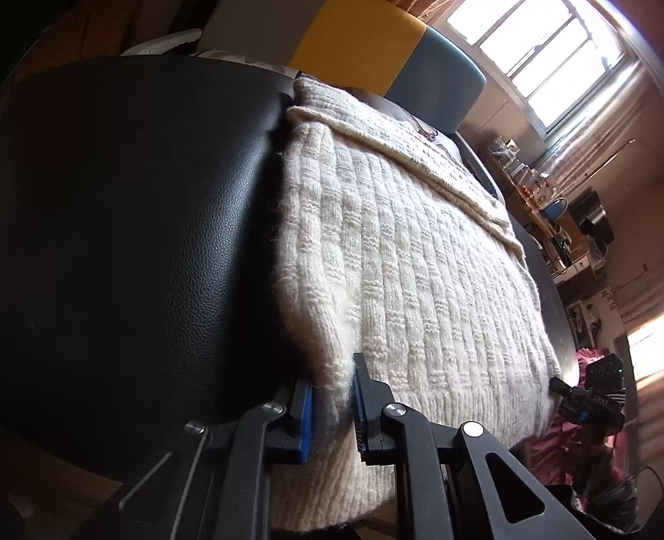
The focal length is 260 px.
Question: The surface at (316, 72): how much farther than the surface at (322, 118) (mm)?
Answer: 448 millimeters

Question: The surface at (515, 200): how much farther than the surface at (382, 190) (mm)?
Answer: 826 millimeters

Question: The surface at (370, 279): how much farther than the surface at (189, 400) (mm)?
Answer: 59 millimeters

Question: How far off is the surface at (339, 189) from whoever took this picture (mm)?
Answer: 178 millimeters

Question: Distance of the surface at (382, 190) relative to the surface at (189, 400) (mm)?
Answer: 214 millimeters

